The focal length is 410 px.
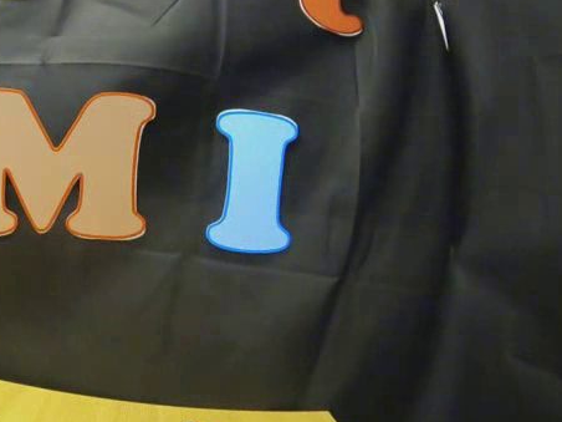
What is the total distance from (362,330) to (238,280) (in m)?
0.301

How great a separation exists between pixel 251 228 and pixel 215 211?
0.075 m

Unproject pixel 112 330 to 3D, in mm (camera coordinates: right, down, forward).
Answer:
(-298, 246, 670)

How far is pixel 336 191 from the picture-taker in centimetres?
82.1

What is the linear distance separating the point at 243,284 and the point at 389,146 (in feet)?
1.513

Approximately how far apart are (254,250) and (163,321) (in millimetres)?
223

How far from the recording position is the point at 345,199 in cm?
82.5

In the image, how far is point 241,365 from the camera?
74.4 centimetres

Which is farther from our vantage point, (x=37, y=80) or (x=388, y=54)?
(x=388, y=54)

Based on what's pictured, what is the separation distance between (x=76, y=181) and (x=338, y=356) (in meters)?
0.645

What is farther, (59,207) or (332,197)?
(332,197)

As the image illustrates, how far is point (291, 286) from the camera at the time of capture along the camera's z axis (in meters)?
0.778

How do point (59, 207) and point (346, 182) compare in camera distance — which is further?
point (346, 182)

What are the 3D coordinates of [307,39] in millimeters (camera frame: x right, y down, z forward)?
(101, -420, 849)

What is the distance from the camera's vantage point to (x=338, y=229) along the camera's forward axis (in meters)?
0.816

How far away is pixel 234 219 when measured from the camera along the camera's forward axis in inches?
29.41

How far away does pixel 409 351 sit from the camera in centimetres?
87.1

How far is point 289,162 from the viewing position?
79.4 cm

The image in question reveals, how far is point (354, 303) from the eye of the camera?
82.2cm

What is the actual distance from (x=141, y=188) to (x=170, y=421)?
0.477 meters

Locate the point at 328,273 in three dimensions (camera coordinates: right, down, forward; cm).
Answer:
(9.8, 12.9, 80.4)
